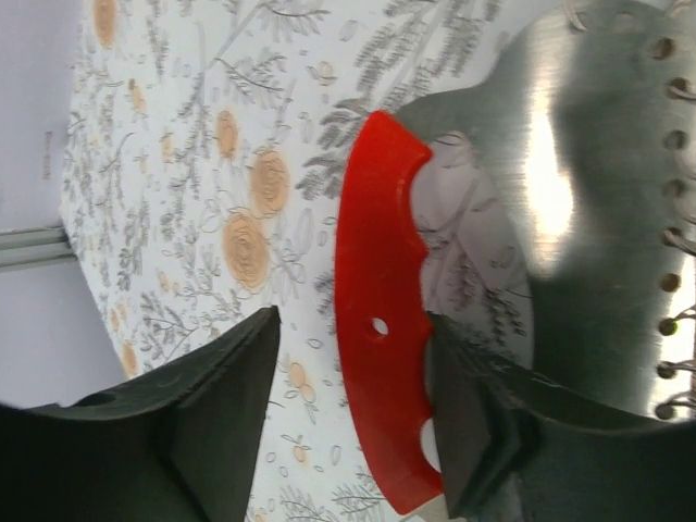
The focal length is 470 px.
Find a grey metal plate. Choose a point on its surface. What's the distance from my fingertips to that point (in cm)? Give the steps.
Where the fingertips would meet: at (346, 325), depth ~ 14.9 cm
Grey metal plate: at (567, 120), depth ~ 11.3 cm
Ahead = object depth - fingertip depth = 11.3 - 14.9 = -3.6 cm
Right of the fingertips ~ 5.4 cm
Down from the fingertips ~ -5.4 cm
Total distance = sqrt(ahead**2 + right**2 + down**2) = sqrt((-3.6)**2 + 5.4**2 + (-5.4)**2) = 8.4 cm
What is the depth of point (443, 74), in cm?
13.5
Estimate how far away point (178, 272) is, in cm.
28.8
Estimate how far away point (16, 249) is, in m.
0.507
